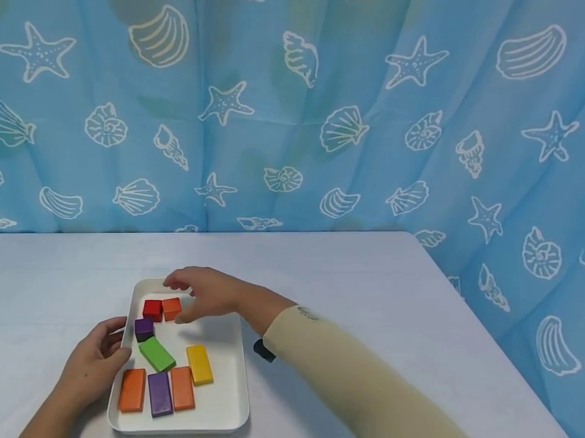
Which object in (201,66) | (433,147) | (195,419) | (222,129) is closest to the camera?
(195,419)

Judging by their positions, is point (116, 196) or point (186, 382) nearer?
point (186, 382)

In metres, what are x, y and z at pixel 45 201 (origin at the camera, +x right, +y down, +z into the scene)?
(-0.497, -0.038, 0.653)

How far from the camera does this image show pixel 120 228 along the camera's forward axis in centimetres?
75.2

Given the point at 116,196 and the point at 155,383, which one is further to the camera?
the point at 116,196

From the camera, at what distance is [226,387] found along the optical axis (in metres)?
0.536

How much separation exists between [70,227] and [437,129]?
2.584 feet

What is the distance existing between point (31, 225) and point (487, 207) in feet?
3.125

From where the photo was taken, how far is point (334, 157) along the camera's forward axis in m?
0.743

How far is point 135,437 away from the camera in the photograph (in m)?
0.460

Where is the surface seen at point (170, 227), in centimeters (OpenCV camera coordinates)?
(-27.8, 2.3, 79.2)

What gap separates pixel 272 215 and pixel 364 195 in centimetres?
20.9

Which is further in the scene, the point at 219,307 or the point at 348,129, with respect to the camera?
the point at 348,129

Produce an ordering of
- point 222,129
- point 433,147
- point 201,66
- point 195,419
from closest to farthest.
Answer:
1. point 195,419
2. point 201,66
3. point 222,129
4. point 433,147

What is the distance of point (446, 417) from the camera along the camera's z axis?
1.204 feet

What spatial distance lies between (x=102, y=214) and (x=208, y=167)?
259 millimetres

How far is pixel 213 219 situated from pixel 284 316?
0.385 m

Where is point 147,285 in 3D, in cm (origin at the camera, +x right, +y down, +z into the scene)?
(-25.7, 13.3, 61.2)

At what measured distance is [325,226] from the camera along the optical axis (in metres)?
0.870

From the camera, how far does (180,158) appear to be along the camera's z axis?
0.663 metres

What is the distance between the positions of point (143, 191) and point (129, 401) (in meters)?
0.422

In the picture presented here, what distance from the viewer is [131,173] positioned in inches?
26.29

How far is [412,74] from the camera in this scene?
66.7cm
